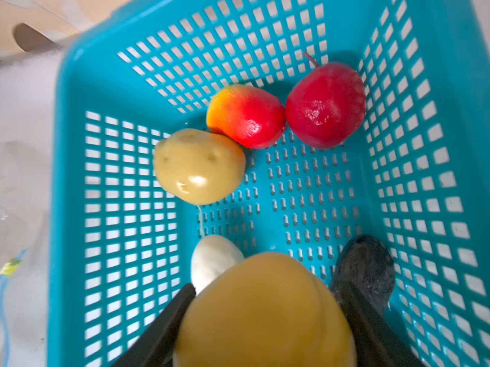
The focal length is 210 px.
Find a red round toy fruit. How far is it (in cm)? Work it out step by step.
Location: (325, 106)
Endpoints: (305, 77), (351, 134)
Size in pixels = √((351 − 305)² + (134 − 77)²) = 73 px
Actual size ≈ 5.2 cm
Distance = focal length × actual size ÷ size in pixels = 210 × 5.2 ÷ 73 = 15.0 cm
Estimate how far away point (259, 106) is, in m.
0.173
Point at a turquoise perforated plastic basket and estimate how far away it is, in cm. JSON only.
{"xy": [424, 182], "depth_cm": 11.0}
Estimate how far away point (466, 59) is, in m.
0.081
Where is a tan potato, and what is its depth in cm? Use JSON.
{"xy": [198, 161], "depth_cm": 18.0}
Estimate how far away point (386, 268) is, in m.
0.142
